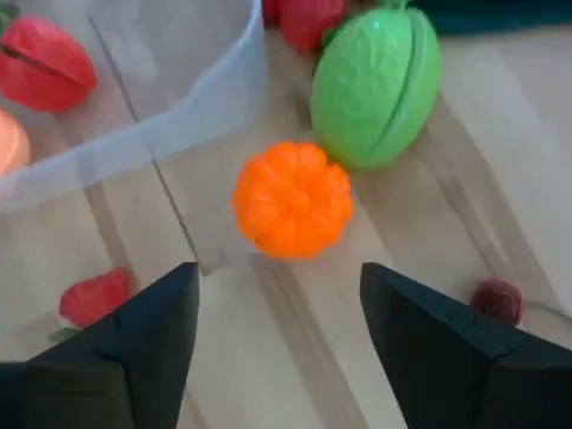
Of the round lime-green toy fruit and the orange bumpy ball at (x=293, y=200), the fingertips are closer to the orange bumpy ball.
